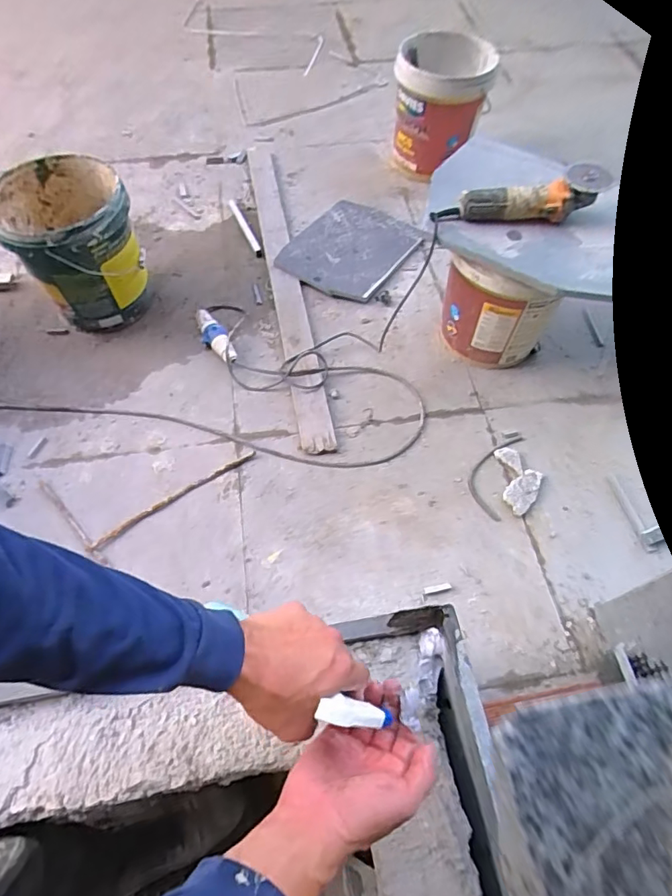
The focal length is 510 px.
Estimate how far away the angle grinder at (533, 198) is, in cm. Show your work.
Edges: (433, 222), (613, 179)
Actual span ≈ 38.8 cm
Span in the image = √((613 - 433)² + (222 - 179)²) = 185 px
Depth = focal length × actual span / span in the image = 510 × 38.8 / 185 = 107.0 cm
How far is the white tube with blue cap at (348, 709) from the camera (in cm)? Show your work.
Edges: (317, 706), (392, 720)
Actual span ≈ 6.3 cm
Span in the image = √((392 - 317)² + (720 - 706)²) = 76 px
Depth = focal length × actual span / span in the image = 510 × 6.3 / 76 = 42.3 cm
